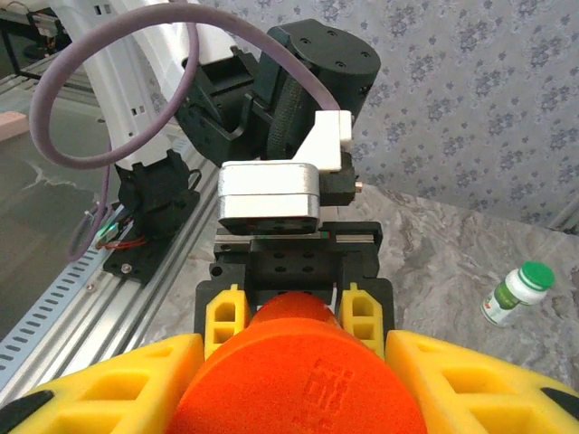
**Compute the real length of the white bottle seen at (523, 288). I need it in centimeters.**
11.4

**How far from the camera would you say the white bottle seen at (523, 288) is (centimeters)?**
46.8

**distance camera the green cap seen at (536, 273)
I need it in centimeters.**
46.4

